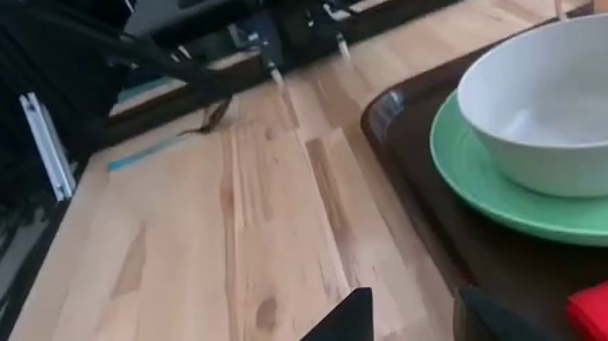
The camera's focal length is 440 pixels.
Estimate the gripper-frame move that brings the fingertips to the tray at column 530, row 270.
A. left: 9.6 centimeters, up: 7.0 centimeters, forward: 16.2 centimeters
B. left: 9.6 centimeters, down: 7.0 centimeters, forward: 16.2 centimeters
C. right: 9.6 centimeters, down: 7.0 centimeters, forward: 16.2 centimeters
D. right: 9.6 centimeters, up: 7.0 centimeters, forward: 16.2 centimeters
C
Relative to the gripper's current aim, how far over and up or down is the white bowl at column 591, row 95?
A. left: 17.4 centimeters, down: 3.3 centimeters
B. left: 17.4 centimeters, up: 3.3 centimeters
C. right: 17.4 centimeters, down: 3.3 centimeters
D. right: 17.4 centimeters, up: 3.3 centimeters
D
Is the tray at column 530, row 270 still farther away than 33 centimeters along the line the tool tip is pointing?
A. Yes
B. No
B
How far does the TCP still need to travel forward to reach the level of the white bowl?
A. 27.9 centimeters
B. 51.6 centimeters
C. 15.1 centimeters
A
